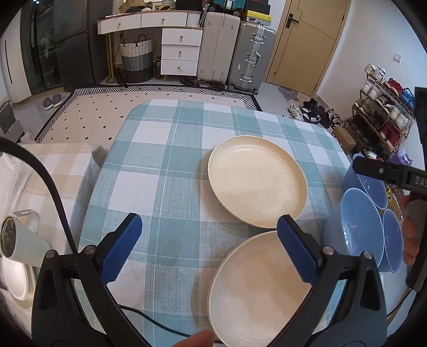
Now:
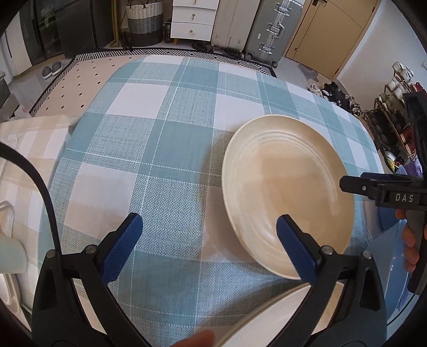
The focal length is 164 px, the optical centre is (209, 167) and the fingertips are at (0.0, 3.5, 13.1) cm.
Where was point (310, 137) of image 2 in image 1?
[268, 147]
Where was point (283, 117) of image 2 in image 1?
[248, 136]
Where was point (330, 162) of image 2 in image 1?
[288, 164]
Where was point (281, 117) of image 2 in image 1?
[247, 137]
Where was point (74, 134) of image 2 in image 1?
[109, 154]
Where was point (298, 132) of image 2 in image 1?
[260, 145]
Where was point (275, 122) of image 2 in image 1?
[240, 140]
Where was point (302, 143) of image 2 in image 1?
[263, 152]
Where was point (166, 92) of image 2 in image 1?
[170, 127]
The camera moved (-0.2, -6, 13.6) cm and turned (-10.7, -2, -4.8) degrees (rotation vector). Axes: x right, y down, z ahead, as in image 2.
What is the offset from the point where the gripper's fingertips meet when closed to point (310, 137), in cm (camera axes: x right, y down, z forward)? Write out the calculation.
In image 1: (268, 147)
Lens distortion: too large to triangulate
Depth by eye ≈ 23.8 cm
Right of the camera ≈ 17.2 cm
Down from the camera ≈ -5.2 cm
Offset = (right, down, depth) - fingertips = (17.2, -5.2, 23.8) - (0.0, 3.5, 13.1) = (17.2, -8.7, 10.7) cm
Between the fingers? no
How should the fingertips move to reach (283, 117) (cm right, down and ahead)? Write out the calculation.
In image 1: (248, 136)
Lens distortion: too large to triangulate
Depth by eye ≈ 22.7 cm
Right of the camera ≈ 11.5 cm
Down from the camera ≈ -7.8 cm
Offset = (right, down, depth) - fingertips = (11.5, -7.8, 22.7) - (0.0, 3.5, 13.1) = (11.5, -11.3, 9.6) cm
Between the fingers? no
